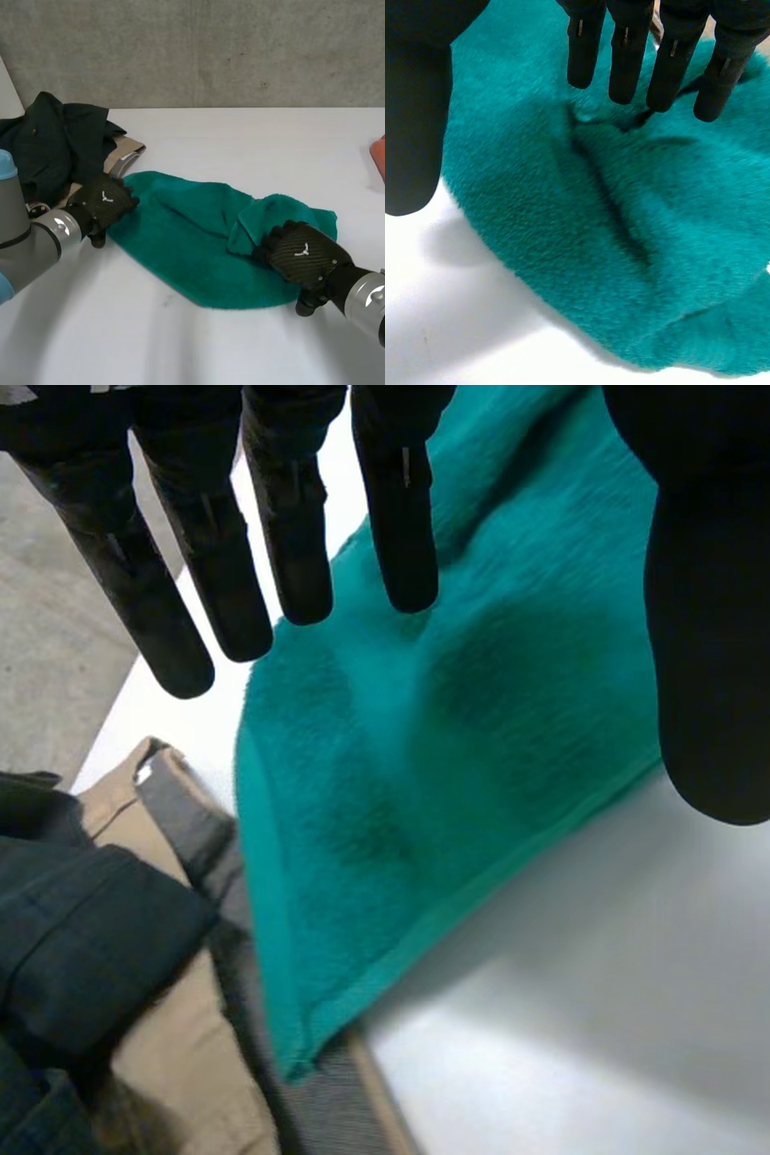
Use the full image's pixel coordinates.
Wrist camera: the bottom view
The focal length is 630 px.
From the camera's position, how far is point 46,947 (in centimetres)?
18.6

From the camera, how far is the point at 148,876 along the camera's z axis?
0.675ft

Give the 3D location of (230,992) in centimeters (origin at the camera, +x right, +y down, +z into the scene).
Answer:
(-5.0, 7.3, 20.6)

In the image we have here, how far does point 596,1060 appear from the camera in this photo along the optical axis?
0.13 metres

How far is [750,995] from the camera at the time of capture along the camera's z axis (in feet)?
0.39

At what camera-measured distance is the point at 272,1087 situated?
0.17 metres

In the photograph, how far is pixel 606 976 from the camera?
138 mm

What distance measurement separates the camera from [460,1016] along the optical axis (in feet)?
0.52

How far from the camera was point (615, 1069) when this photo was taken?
0.419ft

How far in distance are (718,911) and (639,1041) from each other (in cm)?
3.2

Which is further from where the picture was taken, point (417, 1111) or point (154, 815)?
point (154, 815)

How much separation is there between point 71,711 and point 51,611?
0.09 m

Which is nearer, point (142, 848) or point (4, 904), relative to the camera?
point (4, 904)

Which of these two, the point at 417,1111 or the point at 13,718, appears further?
the point at 13,718

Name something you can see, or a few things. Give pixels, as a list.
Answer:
- towel (449, 720)

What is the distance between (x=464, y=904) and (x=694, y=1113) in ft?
0.24

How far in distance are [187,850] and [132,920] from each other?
0.06 meters

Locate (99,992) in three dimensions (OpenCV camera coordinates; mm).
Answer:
(-85, 66, 187)
